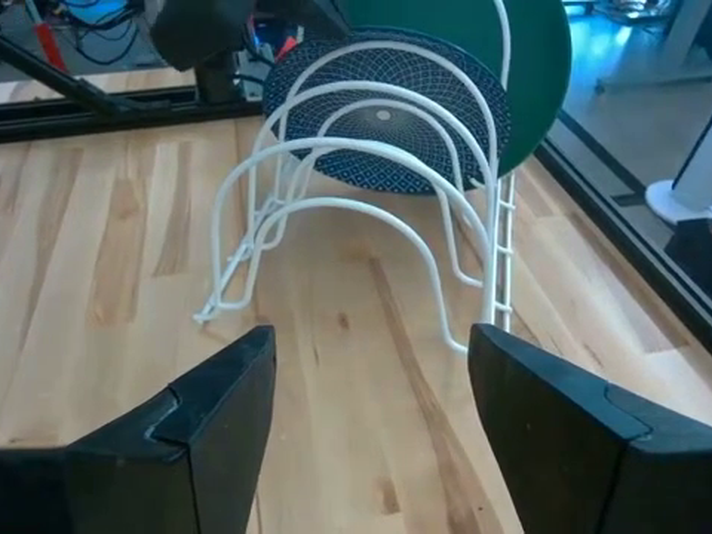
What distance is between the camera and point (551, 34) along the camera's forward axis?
15.73 inches

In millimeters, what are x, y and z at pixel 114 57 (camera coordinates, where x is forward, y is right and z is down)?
(1974, -1008, -877)

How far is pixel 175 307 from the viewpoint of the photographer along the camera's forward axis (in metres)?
0.41

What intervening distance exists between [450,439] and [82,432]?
255 mm

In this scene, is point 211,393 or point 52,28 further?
point 52,28

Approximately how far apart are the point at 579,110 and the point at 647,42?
1.05 metres

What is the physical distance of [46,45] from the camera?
1.69 m

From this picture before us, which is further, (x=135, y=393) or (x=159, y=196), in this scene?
(x=159, y=196)

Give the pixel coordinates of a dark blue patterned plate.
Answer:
(383, 120)

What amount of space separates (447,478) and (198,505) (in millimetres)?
285

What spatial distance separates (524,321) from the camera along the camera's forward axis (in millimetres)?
406

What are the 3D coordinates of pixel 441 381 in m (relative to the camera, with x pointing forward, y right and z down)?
(0.364, 0.063, 0.086)

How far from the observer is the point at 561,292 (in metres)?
0.43

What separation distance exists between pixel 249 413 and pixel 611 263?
1.484ft

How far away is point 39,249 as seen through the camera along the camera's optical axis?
462 mm

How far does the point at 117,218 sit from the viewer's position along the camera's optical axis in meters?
0.50

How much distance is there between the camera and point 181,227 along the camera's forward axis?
0.49m

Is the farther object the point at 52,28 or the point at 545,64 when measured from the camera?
the point at 52,28
